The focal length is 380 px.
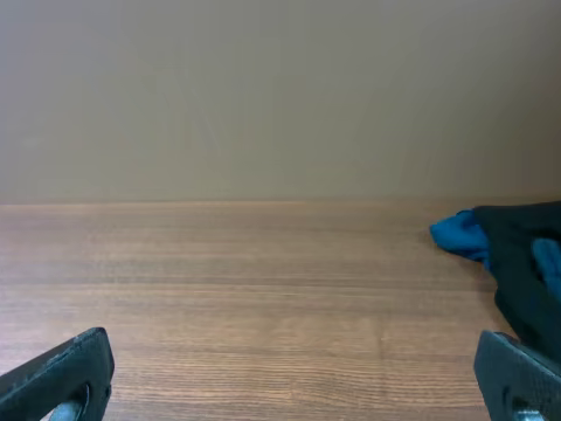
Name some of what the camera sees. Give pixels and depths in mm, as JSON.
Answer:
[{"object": "plain beige wall", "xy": [282, 95], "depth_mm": 549}]

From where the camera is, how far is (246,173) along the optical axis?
2.019 ft

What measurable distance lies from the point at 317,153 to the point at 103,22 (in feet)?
1.134

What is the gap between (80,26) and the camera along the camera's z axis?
527 millimetres

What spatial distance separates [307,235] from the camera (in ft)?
1.732

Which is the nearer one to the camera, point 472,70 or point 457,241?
point 457,241

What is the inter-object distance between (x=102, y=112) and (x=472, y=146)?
0.565 m

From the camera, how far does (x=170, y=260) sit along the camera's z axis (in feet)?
1.610

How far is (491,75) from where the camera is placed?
50.9cm

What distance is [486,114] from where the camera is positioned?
0.535m

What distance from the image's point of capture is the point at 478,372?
0.093 metres

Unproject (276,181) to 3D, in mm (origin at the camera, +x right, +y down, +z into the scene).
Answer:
(-6, -46, 618)

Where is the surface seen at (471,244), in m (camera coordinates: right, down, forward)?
(0.235, 0.043, 0.452)

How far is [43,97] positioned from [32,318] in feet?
1.135

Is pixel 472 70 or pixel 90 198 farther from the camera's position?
pixel 90 198

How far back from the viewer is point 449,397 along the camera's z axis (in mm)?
287

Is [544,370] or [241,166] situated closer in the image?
[544,370]

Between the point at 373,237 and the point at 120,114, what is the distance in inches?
16.39
